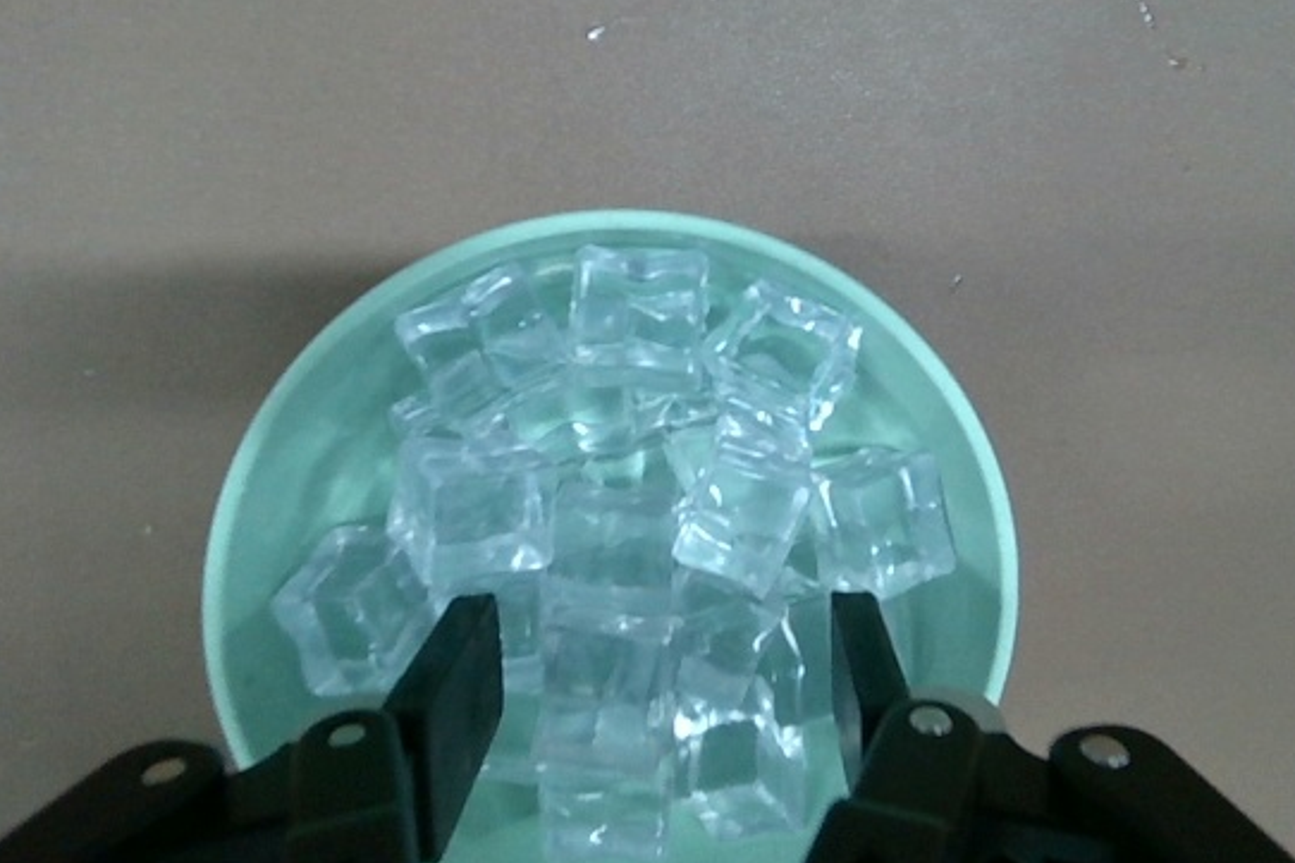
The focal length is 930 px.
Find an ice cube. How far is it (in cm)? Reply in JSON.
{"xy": [780, 355], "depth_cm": 16.7}
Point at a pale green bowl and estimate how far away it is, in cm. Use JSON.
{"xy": [314, 464], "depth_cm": 15.6}
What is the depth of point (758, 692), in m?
0.175
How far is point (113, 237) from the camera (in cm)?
18.7
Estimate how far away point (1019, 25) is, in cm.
20.1
